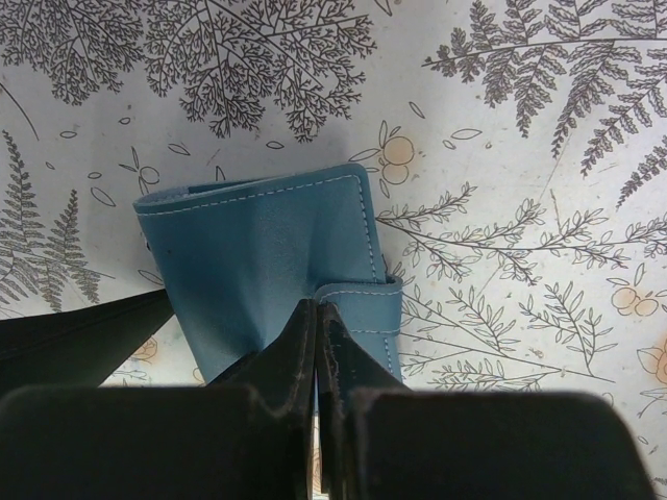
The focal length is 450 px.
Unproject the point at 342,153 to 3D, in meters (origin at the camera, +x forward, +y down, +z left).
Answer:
(0.151, -0.032, -0.003)

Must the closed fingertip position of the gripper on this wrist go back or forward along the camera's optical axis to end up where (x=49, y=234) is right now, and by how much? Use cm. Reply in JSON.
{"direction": "forward", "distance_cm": 1.9}

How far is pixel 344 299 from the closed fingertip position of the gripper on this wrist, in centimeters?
1.4

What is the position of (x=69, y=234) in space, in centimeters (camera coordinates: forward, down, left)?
(16.8, -0.6, 10.1)

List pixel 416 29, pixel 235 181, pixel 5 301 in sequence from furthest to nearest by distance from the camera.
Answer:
pixel 5 301, pixel 235 181, pixel 416 29

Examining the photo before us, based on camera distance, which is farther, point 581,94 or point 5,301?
point 5,301

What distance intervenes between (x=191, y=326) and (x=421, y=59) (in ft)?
0.400

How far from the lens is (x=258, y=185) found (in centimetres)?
14.2

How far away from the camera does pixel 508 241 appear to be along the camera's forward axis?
0.164 meters

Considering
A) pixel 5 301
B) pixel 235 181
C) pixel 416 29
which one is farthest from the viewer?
pixel 5 301

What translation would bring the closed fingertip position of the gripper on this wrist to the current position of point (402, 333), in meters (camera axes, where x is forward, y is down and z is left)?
(0.035, 0.014, -0.033)

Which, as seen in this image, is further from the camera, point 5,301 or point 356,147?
point 5,301

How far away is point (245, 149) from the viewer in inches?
5.94

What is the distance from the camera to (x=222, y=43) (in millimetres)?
136

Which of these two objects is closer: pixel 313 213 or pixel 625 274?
pixel 313 213

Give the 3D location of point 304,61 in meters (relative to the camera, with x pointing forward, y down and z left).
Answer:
(0.138, -0.057, 0.009)

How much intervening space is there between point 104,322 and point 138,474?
0.128 metres

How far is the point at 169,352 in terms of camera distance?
0.193 meters

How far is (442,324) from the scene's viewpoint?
0.182 metres

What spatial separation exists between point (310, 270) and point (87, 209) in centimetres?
8.6

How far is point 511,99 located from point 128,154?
127 millimetres

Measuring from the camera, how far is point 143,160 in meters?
0.154

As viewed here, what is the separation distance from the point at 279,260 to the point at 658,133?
128 mm

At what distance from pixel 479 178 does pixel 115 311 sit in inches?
5.12

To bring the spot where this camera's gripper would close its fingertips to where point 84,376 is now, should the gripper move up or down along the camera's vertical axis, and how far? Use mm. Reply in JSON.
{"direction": "down", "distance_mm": 22}

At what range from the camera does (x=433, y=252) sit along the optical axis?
0.167 m

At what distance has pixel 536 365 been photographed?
7.47 inches
